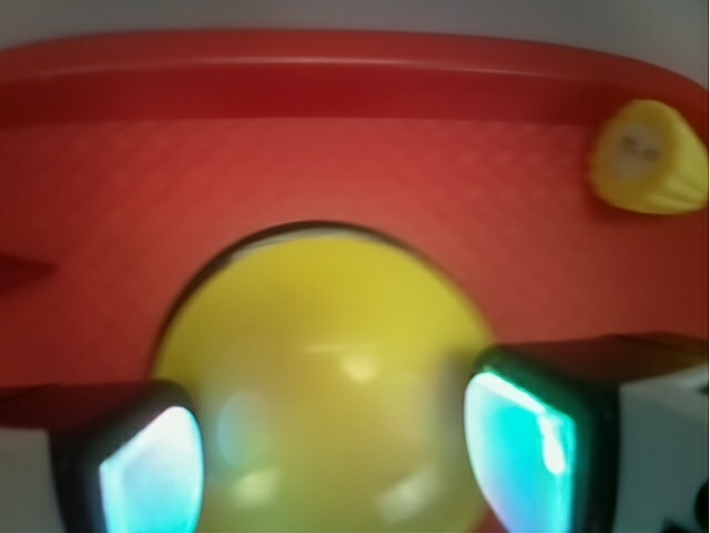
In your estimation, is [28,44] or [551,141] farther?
[551,141]

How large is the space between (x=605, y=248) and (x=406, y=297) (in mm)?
83

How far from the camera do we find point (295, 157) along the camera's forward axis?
107 mm

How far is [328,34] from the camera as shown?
97 millimetres

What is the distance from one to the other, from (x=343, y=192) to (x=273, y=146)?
0.025m

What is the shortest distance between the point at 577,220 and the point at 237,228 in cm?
10.6

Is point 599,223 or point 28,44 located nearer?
point 28,44

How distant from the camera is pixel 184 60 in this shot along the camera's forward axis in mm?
92

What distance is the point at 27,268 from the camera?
3.75 inches

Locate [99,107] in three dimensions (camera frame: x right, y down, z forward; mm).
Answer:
(-67, -47, 98)

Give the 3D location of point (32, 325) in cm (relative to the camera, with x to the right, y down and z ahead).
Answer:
(-8.4, 1.5, 9.4)

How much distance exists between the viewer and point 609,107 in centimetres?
11.0

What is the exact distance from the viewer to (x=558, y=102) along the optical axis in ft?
0.358

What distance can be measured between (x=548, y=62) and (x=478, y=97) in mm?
23

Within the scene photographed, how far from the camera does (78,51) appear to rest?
0.090 m

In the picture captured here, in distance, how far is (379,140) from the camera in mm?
110

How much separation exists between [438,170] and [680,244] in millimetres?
93

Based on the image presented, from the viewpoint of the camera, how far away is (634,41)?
0.328ft

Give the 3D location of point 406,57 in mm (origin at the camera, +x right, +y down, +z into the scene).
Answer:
(19, -59, 98)

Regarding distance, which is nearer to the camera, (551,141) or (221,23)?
(221,23)

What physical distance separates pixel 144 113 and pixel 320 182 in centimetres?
5.4
